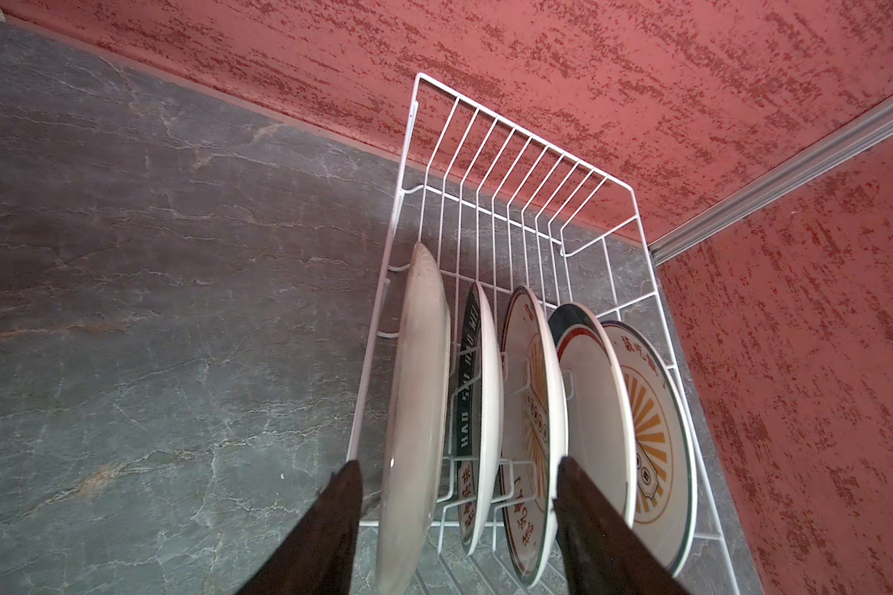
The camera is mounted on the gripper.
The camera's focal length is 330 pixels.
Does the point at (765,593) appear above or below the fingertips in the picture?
below
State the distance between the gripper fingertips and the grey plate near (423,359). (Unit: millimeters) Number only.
61
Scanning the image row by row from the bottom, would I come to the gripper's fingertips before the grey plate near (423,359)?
yes
